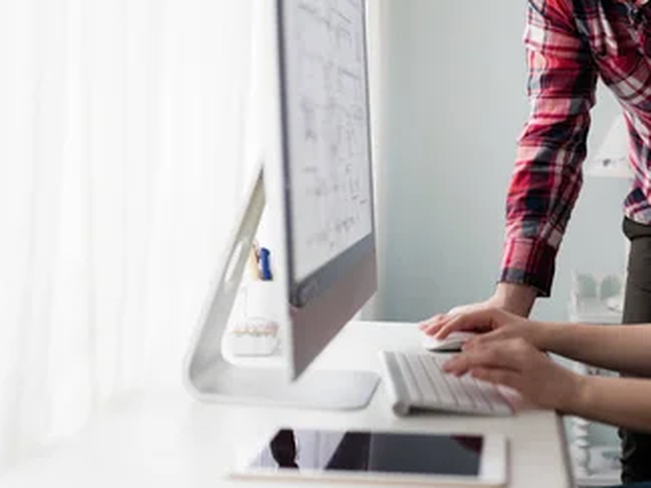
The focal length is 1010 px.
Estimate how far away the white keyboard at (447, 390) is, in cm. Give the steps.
Edges: (390, 389), (508, 389)
Physical span: about 12.4 cm
Span in pixels = 508 - 390 = 118 px
Depth = focal length * physical span / span in pixels = 1010 * 12.4 / 118 = 106.1 cm
